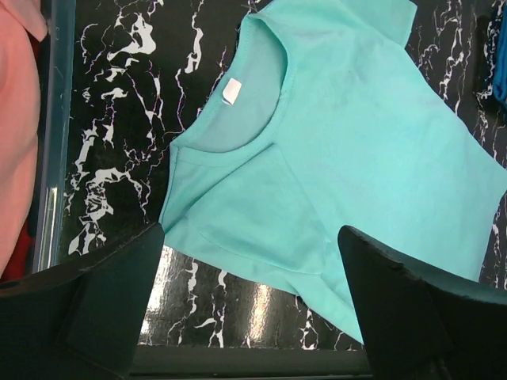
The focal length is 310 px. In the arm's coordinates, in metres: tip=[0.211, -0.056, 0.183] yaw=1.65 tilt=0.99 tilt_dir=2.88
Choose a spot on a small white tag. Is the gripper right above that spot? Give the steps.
Small white tag: at (231, 91)
Spot straight below the gripper: (170, 218)
Offset right in the image ≈ 0.062 m
Offset up in the image ≈ 0.139 m
Image right, in the arm's axes = (cos(yaw), sin(yaw)) = (cos(1.65), sin(1.65)) = (-0.079, 0.997)
Image up, in the arm's axes = (-sin(yaw), cos(yaw)) = (-0.997, -0.079)
Move = offset right · image right + offset up · image up = 0.062 · (-0.079, 0.997) + 0.139 · (-0.997, -0.079) = (-0.143, 0.051) m
New position = tip + move = (0.211, -0.056) + (-0.143, 0.051) = (0.068, -0.005) m
Distance to move = √((-0.143)² + 0.051²) = 0.152 m
Lined up (within 0.02 m)? 0.152 ≥ 0.02, so no
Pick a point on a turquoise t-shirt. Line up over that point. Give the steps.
Turquoise t-shirt: at (333, 136)
Spot straight below the gripper: (170, 218)
Offset right in the image ≈ 0.211 m
Offset up in the image ≈ 0.107 m
Image right, in the arm's axes = (cos(yaw), sin(yaw)) = (cos(1.65), sin(1.65)) = (-0.079, 0.997)
Image up, in the arm's axes = (-sin(yaw), cos(yaw)) = (-0.997, -0.079)
Move = offset right · image right + offset up · image up = 0.211 · (-0.079, 0.997) + 0.107 · (-0.997, -0.079) = (-0.123, 0.202) m
New position = tip + move = (0.211, -0.056) + (-0.123, 0.202) = (0.088, 0.146) m
Distance to move = √((-0.123)² + 0.202²) = 0.237 m
Lined up already (within 0.02 m)? 0.237 ≥ 0.02, so no
